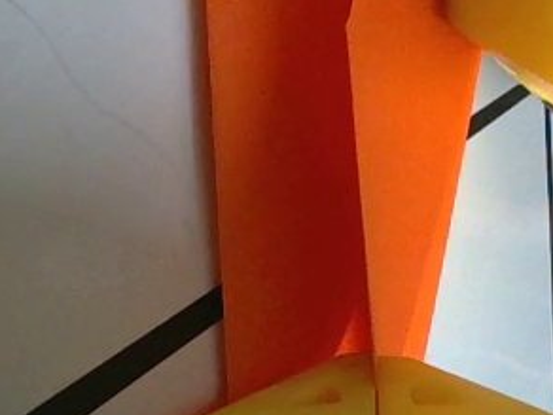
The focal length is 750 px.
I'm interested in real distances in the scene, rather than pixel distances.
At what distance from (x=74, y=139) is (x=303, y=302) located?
39 mm

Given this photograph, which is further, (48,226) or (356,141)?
(356,141)

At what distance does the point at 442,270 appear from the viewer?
0.128 m

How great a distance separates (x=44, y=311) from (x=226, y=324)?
0.024 meters

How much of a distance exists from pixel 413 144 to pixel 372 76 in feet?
0.048

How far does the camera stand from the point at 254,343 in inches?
3.62

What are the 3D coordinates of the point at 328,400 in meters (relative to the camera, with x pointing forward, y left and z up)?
(0.081, -0.006, -0.020)

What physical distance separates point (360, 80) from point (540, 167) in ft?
0.290

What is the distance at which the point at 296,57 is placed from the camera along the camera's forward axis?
8.8 cm

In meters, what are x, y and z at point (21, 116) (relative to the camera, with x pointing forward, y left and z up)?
(0.065, 0.021, 0.008)

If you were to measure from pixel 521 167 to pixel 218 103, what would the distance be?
0.098 metres

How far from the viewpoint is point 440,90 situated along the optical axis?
4.24 inches

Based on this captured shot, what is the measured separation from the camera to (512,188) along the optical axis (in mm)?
155

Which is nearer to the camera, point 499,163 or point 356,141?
point 356,141

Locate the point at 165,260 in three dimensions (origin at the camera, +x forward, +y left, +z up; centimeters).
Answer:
(8.1, 1.1, -0.5)

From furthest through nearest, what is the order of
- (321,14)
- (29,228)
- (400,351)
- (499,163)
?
(499,163) → (400,351) → (321,14) → (29,228)

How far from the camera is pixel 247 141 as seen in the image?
0.085 meters

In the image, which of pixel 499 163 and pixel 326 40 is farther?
pixel 499 163

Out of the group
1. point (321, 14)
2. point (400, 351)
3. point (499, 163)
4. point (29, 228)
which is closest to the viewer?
point (29, 228)

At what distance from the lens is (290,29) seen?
0.086 m

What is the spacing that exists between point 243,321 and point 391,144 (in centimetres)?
3.2

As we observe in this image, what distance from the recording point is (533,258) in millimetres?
171

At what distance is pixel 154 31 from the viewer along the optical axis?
7.5 centimetres
